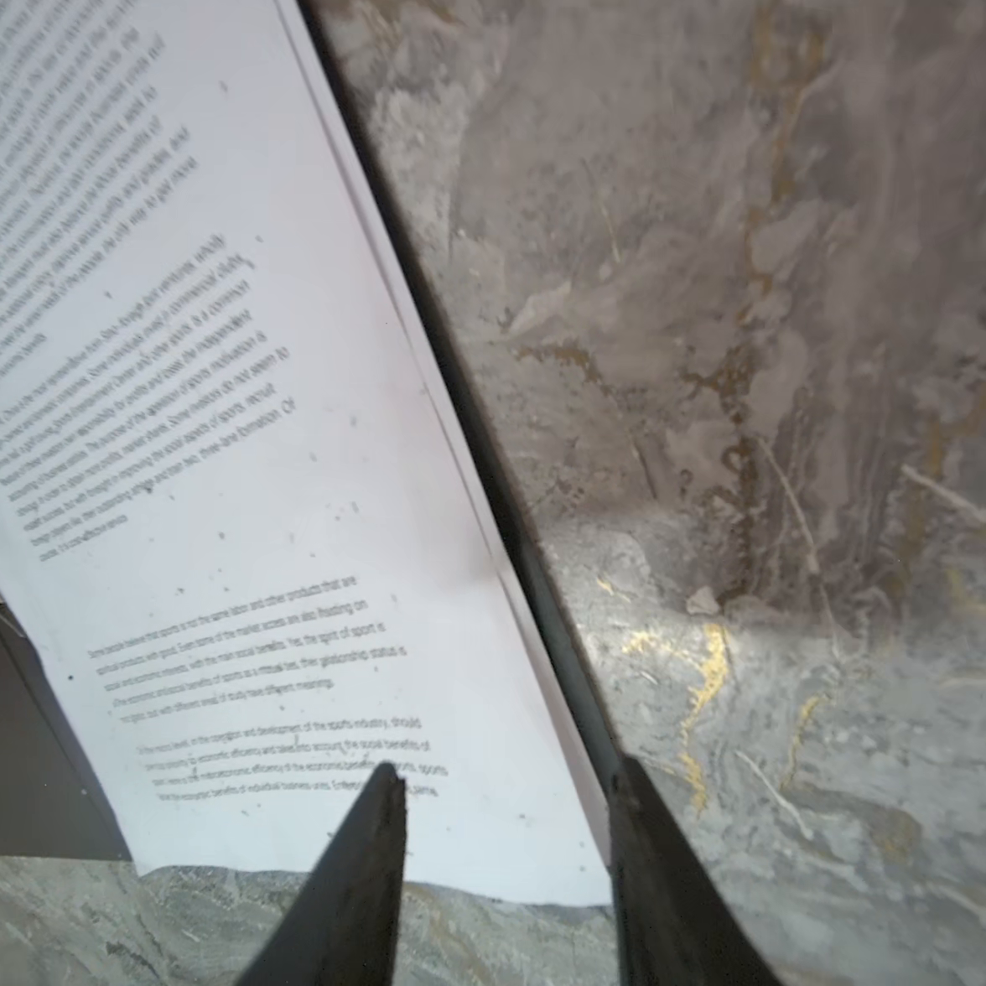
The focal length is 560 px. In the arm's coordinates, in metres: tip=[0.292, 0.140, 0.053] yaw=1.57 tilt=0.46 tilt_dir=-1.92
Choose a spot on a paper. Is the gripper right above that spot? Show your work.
Paper: at (219, 417)
Where the gripper would land: (569, 652)
Gap right in the picture ≈ -0.094 m
Gap up in the picture ≈ 0.045 m
Picture right, in the arm's axes = (cos(yaw), sin(yaw)) = (cos(1.57), sin(1.57)) = (0.001, 1.000)
Picture up, in the arm's axes = (-sin(yaw), cos(yaw)) = (-1.000, 0.001)
Move = gap right × picture right + gap up × picture up = -0.094 × (0.001, 1.000) + 0.045 × (-1.000, 0.001) = (-0.045, -0.094) m
Target = tip + move = (0.292, 0.140) + (-0.045, -0.094) = (0.247, 0.046) m
Length of the move = √((-0.045)² + (-0.094)²) = 0.104 m
Lined up (within 0.02 m)? 0.104 ≥ 0.02, so no
